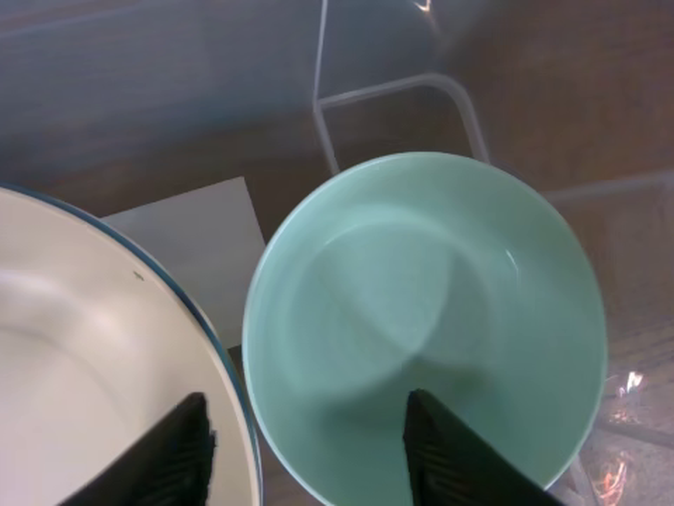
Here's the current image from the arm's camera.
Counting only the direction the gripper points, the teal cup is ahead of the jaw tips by 0.095 m.
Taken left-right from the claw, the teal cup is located 0.048 m right.
